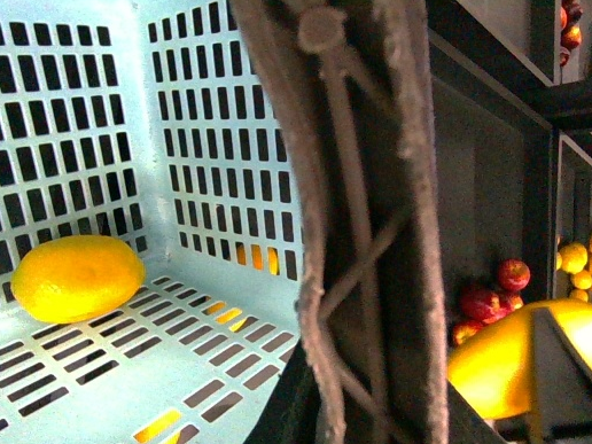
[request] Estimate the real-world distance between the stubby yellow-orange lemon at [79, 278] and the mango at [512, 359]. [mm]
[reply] 244mm
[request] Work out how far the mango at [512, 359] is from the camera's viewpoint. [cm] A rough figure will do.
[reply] 22cm
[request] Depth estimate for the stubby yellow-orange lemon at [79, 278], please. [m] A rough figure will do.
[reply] 0.28m
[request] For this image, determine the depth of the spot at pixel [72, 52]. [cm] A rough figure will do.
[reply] 30cm
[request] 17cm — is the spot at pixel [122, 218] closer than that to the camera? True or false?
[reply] false
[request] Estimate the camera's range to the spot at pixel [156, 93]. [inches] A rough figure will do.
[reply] 13in
